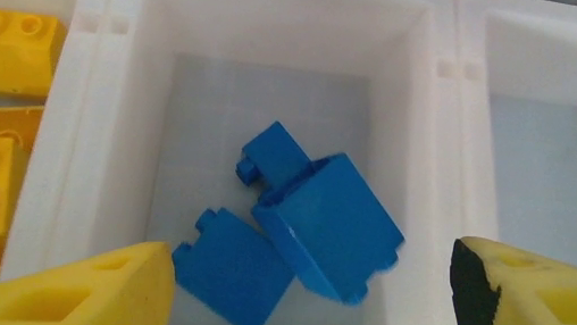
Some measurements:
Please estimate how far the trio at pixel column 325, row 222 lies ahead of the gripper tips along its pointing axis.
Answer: 4.4 centimetres
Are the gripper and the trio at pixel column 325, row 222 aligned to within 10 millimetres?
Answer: no
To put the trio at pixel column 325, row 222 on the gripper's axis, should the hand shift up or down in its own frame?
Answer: down
